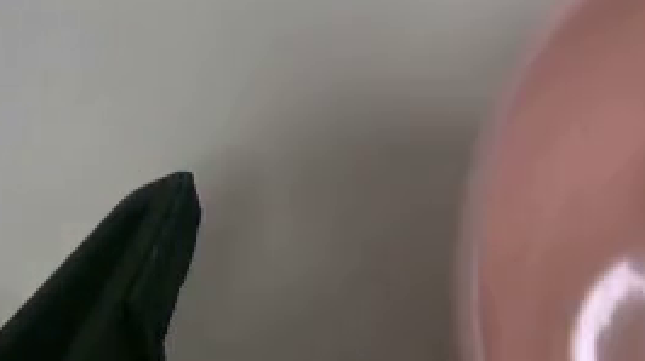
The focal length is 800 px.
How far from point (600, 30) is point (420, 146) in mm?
62

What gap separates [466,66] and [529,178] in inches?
2.25

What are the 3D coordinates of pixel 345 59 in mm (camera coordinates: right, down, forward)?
(7, -32, 216)

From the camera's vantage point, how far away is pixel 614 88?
17.1cm

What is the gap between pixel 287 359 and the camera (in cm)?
18.6

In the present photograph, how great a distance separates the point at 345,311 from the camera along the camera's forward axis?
191mm

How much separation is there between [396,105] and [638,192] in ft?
0.221

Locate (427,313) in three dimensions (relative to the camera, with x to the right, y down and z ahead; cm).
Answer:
(2.6, 3.3, 19.2)

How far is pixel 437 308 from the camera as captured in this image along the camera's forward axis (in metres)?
0.193

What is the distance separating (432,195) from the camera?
0.670 ft

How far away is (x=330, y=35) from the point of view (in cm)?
21.9

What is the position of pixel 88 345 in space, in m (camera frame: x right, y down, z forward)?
(-0.026, 0.019, 0.093)

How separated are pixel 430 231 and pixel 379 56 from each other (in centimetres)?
5.1

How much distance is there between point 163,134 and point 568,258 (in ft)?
0.339

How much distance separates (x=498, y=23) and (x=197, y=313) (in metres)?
0.115

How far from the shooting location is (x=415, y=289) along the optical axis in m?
0.194

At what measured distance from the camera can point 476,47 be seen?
0.724 ft

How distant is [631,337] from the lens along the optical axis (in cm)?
18.0
